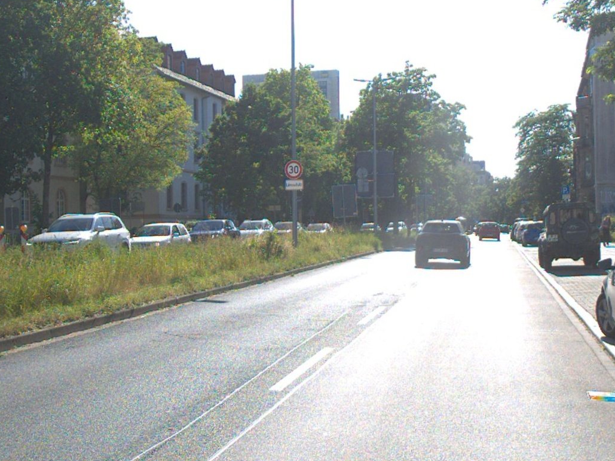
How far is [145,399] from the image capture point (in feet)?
27.0

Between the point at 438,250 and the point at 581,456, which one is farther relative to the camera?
the point at 438,250

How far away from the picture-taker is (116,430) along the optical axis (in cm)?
705

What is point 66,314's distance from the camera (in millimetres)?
13337

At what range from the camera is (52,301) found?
44.9 ft

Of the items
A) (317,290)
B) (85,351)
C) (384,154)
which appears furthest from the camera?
(384,154)

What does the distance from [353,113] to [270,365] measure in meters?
58.6

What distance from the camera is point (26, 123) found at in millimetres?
41973

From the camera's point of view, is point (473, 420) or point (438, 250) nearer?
point (473, 420)

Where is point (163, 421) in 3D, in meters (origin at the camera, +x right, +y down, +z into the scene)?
(-1.09, 1.38, 7.34)

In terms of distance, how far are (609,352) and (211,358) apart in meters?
4.91

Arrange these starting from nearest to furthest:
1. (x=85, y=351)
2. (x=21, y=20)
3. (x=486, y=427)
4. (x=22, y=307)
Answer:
(x=486, y=427) → (x=85, y=351) → (x=22, y=307) → (x=21, y=20)

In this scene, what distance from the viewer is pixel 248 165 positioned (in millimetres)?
73838

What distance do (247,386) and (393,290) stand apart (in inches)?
486

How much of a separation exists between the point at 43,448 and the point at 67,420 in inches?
36.6

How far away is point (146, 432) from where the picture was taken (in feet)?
22.9

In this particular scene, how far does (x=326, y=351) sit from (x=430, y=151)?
217 ft

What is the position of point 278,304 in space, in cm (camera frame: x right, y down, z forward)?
(-52, 127, 1724)

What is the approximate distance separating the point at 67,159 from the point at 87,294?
52896mm

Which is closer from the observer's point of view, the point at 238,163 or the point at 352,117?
the point at 352,117

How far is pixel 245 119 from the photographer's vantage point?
7595cm

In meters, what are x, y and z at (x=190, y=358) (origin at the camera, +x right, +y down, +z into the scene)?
(-1.31, 1.36, 10.79)

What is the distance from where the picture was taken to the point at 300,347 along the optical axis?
11403mm
